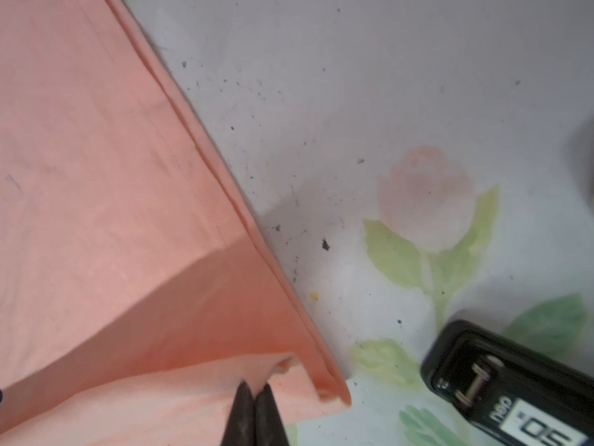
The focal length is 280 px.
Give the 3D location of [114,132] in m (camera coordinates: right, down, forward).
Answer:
(-0.103, -0.048, 0.144)

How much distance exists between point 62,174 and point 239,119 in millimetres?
114

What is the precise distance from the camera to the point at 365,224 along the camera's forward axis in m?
0.143

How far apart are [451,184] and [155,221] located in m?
0.151

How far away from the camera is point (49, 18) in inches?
5.48

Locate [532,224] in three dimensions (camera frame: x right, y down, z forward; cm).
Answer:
(10.0, 0.1, 13.8)

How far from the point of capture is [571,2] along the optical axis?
0.420ft

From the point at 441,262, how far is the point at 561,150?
0.200 feet

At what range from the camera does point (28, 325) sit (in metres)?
0.165

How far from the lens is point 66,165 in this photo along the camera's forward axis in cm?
14.9

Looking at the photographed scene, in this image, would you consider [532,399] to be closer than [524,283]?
Yes

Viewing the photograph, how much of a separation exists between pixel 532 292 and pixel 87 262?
0.237 meters

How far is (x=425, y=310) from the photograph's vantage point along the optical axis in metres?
0.146

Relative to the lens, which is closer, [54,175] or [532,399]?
[532,399]

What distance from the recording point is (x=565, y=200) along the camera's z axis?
136mm

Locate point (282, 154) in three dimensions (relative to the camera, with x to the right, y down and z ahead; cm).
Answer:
(-0.8, -3.2, 14.1)

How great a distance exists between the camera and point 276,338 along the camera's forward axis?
15.1 centimetres

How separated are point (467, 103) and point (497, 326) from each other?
9.6cm

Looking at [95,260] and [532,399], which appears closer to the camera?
[532,399]

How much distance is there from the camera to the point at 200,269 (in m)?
0.151

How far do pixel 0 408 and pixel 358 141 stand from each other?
313 mm
